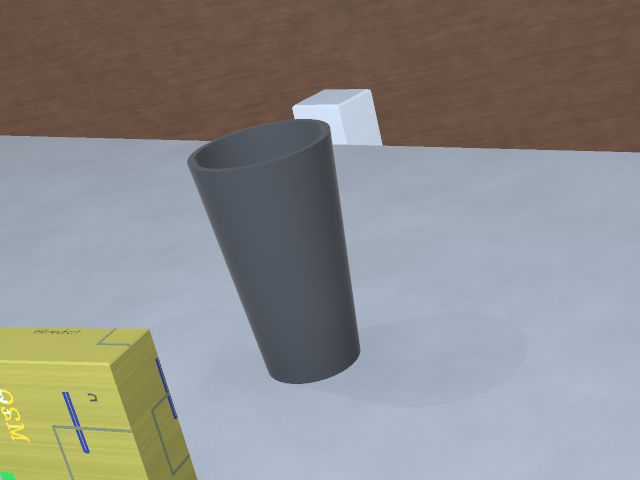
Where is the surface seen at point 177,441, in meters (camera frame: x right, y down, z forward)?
(-0.055, 0.077, 0.403)

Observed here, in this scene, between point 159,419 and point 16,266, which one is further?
point 16,266

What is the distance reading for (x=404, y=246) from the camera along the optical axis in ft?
2.015

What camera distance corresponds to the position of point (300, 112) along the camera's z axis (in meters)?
1.815

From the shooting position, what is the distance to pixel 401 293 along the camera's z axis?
556mm

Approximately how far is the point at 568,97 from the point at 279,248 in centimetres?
288.3

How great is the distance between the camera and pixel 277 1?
10.355 feet

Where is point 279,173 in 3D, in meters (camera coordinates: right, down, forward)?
(-0.017, -0.028, 0.443)

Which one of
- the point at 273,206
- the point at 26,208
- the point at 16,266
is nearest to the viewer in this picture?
the point at 273,206

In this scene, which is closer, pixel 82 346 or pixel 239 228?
pixel 82 346

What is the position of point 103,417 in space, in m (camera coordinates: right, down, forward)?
(-0.079, 0.065, 0.381)

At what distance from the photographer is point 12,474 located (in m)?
0.418

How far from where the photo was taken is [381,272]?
0.587 metres

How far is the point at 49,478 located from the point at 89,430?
38mm

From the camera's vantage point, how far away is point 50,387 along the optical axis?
0.386 metres

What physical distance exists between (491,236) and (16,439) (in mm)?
300

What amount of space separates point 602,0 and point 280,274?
284.4 centimetres

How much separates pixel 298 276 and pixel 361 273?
132mm

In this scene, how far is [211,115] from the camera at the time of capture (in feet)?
10.863

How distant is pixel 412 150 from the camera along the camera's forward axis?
779 millimetres

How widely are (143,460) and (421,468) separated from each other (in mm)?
107

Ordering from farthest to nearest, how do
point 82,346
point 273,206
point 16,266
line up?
point 16,266 → point 273,206 → point 82,346
